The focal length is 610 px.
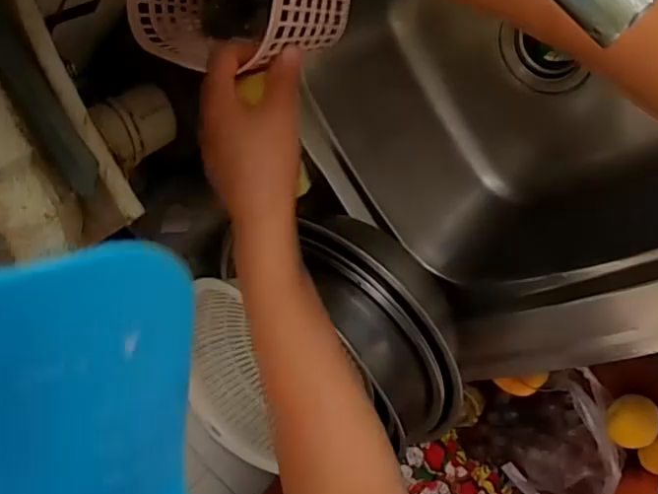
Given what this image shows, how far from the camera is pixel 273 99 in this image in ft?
1.270

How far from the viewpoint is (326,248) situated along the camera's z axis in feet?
1.716

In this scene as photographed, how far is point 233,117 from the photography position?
380mm

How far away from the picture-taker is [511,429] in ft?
2.535

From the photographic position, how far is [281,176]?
37.5 centimetres

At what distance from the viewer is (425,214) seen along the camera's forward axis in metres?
0.641

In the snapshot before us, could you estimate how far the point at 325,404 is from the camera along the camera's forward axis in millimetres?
365

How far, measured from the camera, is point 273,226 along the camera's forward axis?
369 millimetres

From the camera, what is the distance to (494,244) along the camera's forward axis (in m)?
0.598
